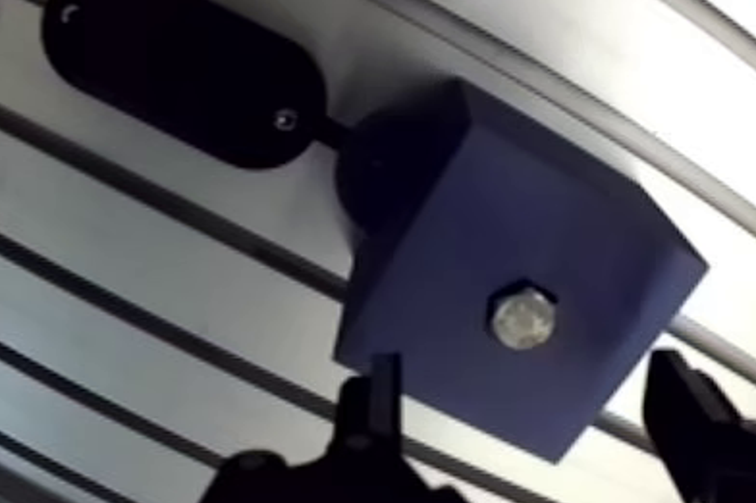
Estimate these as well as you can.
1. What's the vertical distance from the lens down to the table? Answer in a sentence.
It's 24.1 centimetres up.
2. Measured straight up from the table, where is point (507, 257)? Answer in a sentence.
Its height is 7.0 centimetres.
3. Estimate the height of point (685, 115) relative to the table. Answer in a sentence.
It's 0.0 centimetres up.
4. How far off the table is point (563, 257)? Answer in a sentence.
It's 7.0 centimetres up.
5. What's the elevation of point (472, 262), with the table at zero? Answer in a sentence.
It's 7.1 centimetres up.
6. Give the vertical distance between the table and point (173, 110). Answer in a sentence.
Its height is 1.6 centimetres.
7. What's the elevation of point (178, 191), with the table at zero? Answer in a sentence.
Its height is 0.0 centimetres.
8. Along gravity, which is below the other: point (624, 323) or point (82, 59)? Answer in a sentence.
Point (82, 59) is lower.
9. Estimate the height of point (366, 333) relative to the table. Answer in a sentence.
Its height is 7.1 centimetres.
